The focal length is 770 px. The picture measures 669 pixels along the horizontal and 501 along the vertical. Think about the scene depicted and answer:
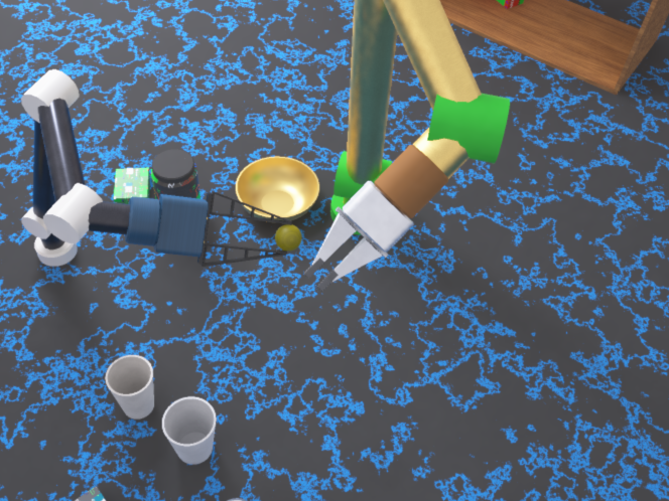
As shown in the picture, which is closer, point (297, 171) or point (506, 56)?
point (297, 171)

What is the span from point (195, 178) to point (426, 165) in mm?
576

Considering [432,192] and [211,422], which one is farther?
[211,422]

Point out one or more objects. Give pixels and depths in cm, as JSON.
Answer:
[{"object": "bowl", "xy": [278, 187], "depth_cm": 160.6}, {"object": "cup", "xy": [190, 429], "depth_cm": 125.2}, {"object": "box", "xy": [131, 184], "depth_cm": 156.0}]

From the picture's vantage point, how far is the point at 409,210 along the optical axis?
40.90 inches

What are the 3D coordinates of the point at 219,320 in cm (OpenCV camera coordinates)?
(-21.1, 12.8, 140.1)

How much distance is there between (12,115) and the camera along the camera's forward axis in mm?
1707

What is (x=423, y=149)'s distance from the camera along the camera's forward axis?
3.375 ft

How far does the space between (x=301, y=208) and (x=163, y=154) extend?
29.8 centimetres

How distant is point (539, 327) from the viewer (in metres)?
1.429

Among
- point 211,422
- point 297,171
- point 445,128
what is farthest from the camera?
point 297,171

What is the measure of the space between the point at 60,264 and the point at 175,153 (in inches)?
11.92

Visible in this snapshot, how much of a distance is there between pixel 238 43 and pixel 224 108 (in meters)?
0.241

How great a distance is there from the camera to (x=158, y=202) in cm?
105.2

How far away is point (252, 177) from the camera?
5.212 feet

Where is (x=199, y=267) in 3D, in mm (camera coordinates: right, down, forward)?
(-259, 32, 1474)

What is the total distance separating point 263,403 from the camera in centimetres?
130.2

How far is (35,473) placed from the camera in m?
1.207
